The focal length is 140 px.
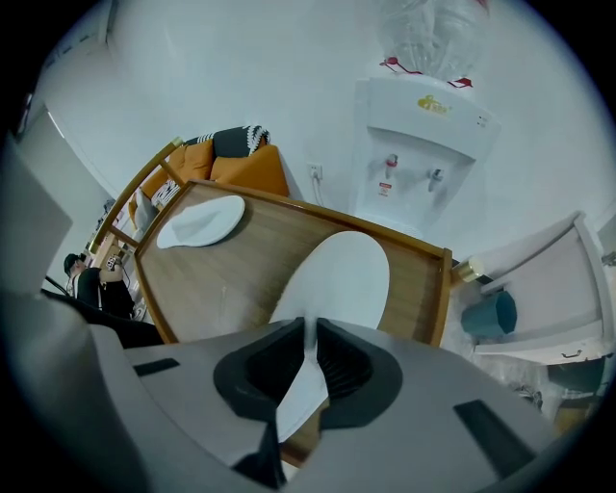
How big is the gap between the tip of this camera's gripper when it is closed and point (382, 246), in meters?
0.135

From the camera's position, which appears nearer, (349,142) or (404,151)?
(404,151)

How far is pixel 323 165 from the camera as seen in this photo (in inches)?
27.87

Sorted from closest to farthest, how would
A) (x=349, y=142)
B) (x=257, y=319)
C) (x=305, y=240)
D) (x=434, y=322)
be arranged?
(x=434, y=322), (x=257, y=319), (x=305, y=240), (x=349, y=142)

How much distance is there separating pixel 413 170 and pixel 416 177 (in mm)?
21

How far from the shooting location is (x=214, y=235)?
0.744ft

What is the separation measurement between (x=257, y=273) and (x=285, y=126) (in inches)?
30.78

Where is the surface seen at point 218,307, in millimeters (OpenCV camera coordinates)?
(-131, 82, 175)

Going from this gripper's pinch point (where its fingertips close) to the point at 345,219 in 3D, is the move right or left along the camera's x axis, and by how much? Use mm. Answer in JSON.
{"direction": "right", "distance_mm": 54}

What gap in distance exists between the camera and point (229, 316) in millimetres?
168

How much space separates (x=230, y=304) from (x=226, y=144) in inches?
42.52

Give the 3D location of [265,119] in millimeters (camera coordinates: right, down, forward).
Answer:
(-249, -697, 614)

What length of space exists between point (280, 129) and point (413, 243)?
83.6 cm

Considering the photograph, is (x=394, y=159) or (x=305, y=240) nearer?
(x=305, y=240)

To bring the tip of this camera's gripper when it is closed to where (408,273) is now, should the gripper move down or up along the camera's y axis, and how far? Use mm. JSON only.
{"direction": "up", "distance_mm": 23}

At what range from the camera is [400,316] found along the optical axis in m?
0.137

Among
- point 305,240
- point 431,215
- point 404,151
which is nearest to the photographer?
point 305,240

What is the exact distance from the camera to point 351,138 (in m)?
0.519

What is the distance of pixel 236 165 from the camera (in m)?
0.636

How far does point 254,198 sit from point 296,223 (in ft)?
0.369

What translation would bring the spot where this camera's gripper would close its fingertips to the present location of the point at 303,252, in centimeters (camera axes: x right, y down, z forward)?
(-0.3, -4.8, 8.8)

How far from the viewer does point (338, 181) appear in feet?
2.458

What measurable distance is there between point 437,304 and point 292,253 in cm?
19.0

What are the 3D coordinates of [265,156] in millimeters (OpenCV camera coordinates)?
(-253, -509, 702)

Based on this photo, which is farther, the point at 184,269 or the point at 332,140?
the point at 332,140

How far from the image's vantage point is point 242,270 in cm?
19.7

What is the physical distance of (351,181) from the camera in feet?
1.286
